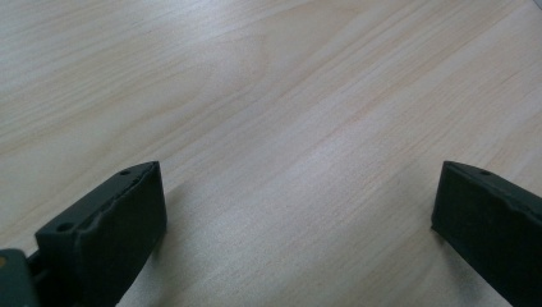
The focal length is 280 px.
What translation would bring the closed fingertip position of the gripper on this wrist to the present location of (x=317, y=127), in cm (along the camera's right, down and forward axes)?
(1.0, -1.9, 0.4)

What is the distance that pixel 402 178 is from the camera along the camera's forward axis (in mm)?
108

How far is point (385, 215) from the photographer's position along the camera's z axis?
0.101 m

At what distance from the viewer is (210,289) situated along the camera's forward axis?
9.0cm

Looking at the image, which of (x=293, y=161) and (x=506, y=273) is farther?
(x=293, y=161)

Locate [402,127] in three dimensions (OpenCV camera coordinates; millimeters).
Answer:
(56, -11, 118)

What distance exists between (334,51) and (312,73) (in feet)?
0.061

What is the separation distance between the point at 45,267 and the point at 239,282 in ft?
0.179

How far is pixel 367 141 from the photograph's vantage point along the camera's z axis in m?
0.115

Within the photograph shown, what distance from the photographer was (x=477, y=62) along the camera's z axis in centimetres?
13.5

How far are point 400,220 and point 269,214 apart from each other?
4.8cm

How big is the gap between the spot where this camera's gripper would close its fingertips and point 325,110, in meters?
0.031

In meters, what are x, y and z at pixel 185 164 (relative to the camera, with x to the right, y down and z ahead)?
(-0.034, 0.004, 0.110)

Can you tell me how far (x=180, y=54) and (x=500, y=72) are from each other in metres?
0.155

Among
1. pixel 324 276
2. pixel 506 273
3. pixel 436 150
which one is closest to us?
pixel 506 273

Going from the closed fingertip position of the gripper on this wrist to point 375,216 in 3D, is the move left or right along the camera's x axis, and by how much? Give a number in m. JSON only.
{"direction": "right", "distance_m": 0.028}

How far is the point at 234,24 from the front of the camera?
0.146 m

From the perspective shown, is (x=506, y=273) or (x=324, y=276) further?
(x=324, y=276)

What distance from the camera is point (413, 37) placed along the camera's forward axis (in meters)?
0.142

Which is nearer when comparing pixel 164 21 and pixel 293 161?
pixel 293 161

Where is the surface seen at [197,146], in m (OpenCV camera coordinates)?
(-0.030, -0.003, 0.114)

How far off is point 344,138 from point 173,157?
7.0cm

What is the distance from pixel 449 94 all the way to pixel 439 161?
0.120ft

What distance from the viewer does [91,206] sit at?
62 mm

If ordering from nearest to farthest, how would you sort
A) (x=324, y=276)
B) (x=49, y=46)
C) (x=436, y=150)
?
(x=324, y=276) → (x=436, y=150) → (x=49, y=46)

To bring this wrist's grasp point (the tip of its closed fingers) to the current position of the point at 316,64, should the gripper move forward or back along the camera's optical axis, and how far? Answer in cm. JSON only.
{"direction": "forward", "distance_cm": 2.0}

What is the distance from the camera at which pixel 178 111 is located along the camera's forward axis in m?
0.121
